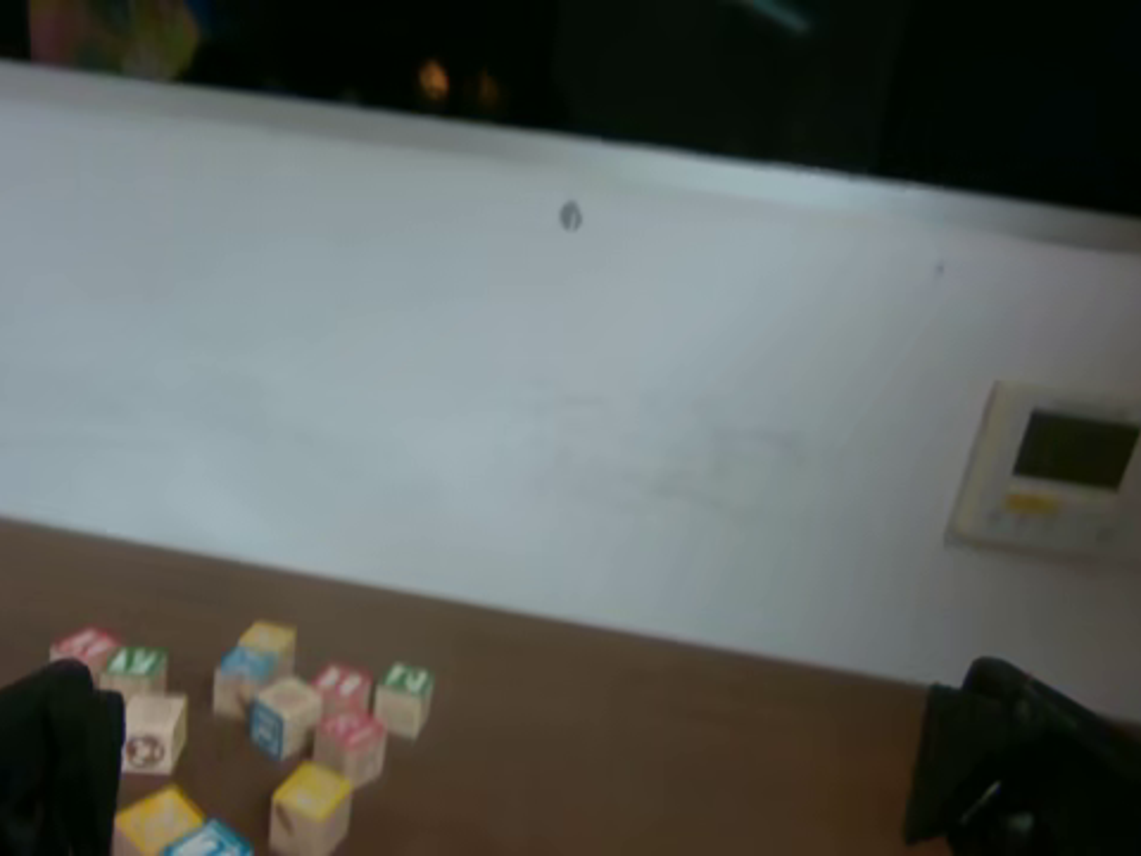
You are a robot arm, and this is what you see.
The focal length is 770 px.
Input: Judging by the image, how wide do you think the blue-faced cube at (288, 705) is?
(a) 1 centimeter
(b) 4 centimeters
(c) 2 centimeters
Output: (b) 4 centimeters
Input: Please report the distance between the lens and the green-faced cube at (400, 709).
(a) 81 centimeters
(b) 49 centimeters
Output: (b) 49 centimeters
